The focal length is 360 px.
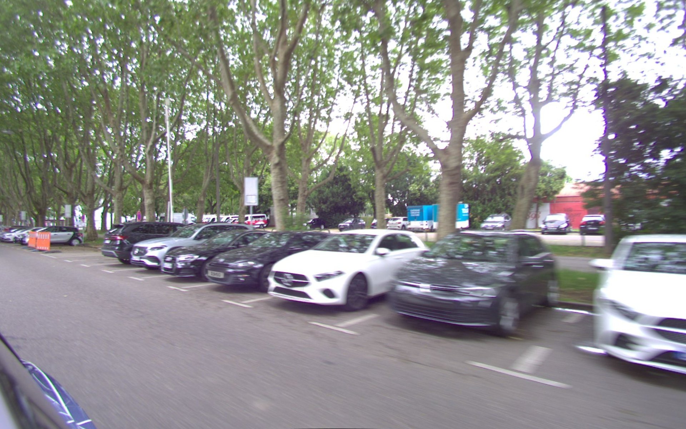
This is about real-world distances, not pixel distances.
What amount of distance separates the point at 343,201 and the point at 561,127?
3291 centimetres

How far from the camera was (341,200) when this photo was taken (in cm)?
4757

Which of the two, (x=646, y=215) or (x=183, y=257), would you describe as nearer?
(x=183, y=257)

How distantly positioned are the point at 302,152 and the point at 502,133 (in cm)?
1495

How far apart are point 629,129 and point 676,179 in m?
3.49

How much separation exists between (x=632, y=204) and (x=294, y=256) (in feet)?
42.4

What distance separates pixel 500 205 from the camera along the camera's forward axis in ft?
112

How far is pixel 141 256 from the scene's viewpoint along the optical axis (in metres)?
11.2

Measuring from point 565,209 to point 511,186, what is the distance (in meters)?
5.53

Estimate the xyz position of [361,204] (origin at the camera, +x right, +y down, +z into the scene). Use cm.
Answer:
(316, -115, 4823)

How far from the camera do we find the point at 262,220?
191ft

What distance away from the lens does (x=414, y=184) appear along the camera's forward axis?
3893cm

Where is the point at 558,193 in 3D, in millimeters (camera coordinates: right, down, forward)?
(20792, -1805, 33611)

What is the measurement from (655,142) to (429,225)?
2262cm

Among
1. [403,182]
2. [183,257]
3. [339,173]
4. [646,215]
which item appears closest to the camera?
[183,257]

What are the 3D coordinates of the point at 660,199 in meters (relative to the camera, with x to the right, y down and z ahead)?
(12.11, -0.49, 13.37)

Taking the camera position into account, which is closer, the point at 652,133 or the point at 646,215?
the point at 646,215

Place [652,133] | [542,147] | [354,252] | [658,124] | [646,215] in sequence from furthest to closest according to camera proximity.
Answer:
[542,147] → [652,133] → [646,215] → [658,124] → [354,252]

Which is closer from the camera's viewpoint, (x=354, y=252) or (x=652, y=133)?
(x=354, y=252)

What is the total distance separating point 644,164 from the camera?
1488 cm

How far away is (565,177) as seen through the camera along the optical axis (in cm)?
3459

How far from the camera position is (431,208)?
3597 centimetres

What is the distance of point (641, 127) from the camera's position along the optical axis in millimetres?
12117
